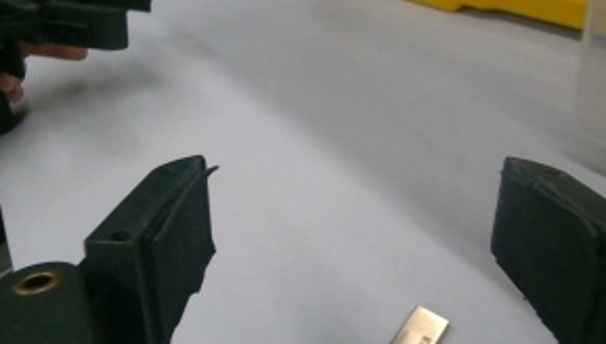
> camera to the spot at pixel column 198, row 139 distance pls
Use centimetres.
26.4 centimetres.
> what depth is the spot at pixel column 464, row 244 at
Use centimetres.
17.1 centimetres.
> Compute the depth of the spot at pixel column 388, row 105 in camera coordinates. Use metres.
0.244 metres.
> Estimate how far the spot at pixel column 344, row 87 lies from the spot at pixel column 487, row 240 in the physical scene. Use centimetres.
13.1 centimetres.
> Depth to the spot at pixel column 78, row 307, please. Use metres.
0.062 metres.
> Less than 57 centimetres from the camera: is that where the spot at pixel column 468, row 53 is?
Yep.
